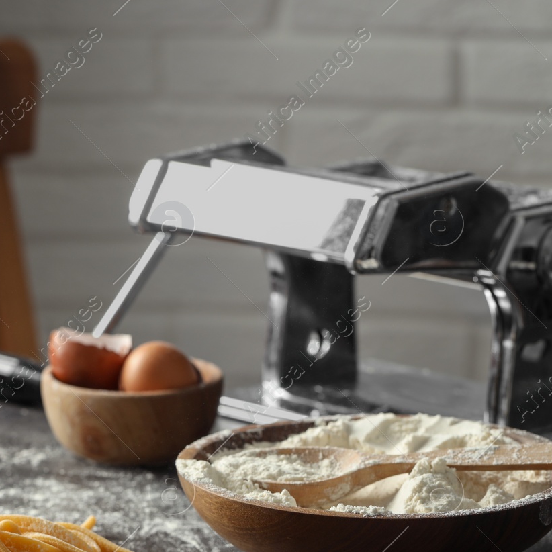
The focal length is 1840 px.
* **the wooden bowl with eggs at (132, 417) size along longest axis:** 10.6 centimetres
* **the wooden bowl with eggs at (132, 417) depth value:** 116.6 centimetres
